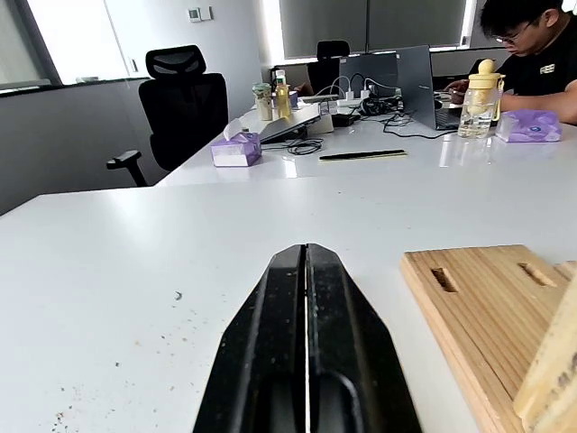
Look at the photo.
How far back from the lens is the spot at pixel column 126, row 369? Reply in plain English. 9.4 inches, roughly.
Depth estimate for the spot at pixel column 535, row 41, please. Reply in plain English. 34.9 inches, roughly.
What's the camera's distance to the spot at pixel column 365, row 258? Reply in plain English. Roughly 13.5 inches from the viewpoint.
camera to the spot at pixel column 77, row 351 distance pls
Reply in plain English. Roughly 10.1 inches from the viewpoint.
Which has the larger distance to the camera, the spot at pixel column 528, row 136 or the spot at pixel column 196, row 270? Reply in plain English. I'd go with the spot at pixel column 528, row 136.
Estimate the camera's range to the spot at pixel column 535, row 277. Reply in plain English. It's roughly 10.6 inches from the lens.
